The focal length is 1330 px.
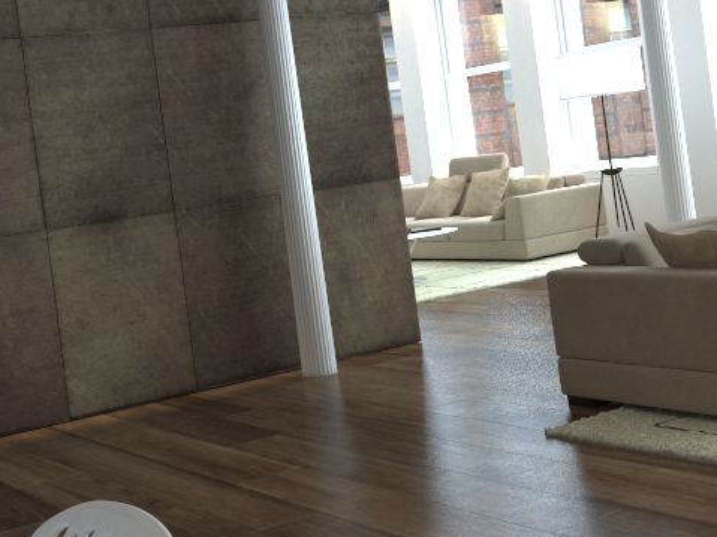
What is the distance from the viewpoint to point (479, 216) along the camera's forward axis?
12.6 m

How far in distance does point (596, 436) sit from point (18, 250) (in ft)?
10.0

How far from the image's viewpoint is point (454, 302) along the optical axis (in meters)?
9.72

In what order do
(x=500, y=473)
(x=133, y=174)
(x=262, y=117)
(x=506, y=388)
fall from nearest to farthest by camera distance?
(x=500, y=473) < (x=506, y=388) < (x=133, y=174) < (x=262, y=117)

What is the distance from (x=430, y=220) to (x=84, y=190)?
6.34 meters

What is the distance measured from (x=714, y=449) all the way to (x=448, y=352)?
9.40 feet

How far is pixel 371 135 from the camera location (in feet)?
25.9

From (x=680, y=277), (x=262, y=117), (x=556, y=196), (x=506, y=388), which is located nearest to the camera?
(x=680, y=277)

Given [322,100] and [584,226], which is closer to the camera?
[322,100]

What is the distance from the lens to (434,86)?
48.7 feet

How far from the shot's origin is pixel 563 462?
5003 mm

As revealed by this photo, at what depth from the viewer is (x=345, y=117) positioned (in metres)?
7.80

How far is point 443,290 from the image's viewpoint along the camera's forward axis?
1032 centimetres

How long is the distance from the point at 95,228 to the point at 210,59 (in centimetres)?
117

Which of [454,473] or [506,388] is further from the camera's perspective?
[506,388]

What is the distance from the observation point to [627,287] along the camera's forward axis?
552 centimetres

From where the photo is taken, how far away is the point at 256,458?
558 cm

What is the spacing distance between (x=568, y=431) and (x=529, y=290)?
4.56 metres

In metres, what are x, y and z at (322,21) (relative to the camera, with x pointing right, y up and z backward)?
(-0.21, 1.44, -7.70)

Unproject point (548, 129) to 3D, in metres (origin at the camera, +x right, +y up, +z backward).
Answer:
(1.86, 1.38, -13.31)

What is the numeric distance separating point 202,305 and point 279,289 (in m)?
0.50

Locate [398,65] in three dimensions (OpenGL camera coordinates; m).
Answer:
(0.46, 2.30, -15.01)

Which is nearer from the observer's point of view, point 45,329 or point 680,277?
point 680,277
